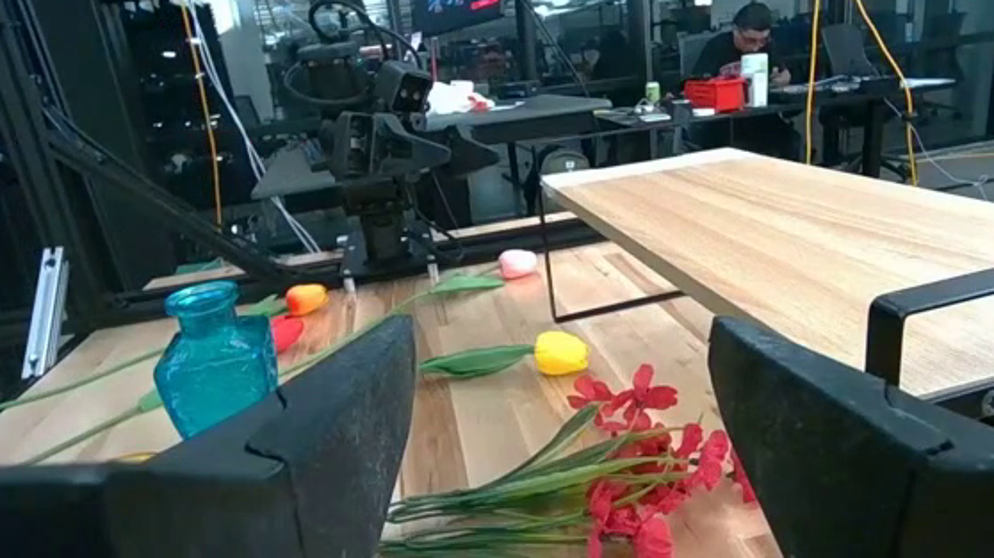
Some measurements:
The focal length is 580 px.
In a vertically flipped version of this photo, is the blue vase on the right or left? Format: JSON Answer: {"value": "left"}
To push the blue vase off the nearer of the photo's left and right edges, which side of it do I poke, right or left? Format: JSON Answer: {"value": "right"}
